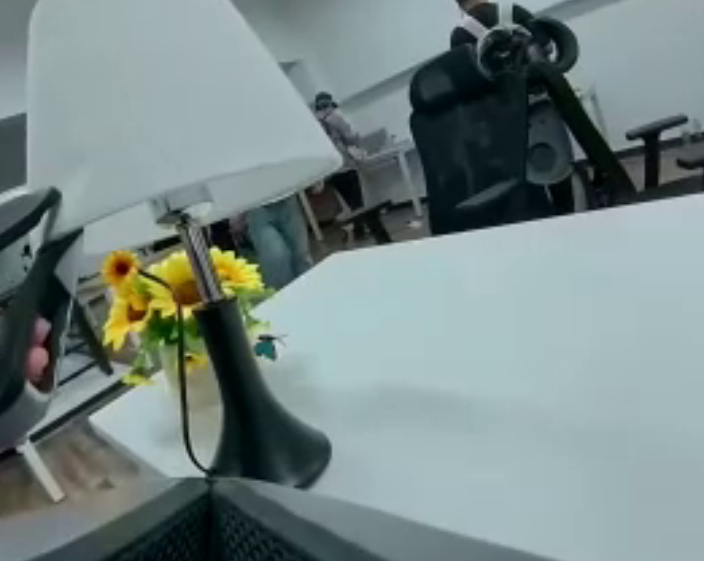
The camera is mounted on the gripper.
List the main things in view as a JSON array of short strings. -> ["table lamp", "yellow flowers", "white table", "office chair", "people", "black cord"]
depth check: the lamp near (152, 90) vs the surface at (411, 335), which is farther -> surface at (411, 335)
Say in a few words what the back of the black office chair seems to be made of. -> Black mesh fabric
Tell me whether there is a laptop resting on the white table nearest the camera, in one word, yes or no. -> No
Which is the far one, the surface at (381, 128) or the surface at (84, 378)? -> surface at (381, 128)
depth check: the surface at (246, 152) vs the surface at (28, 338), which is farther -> surface at (246, 152)
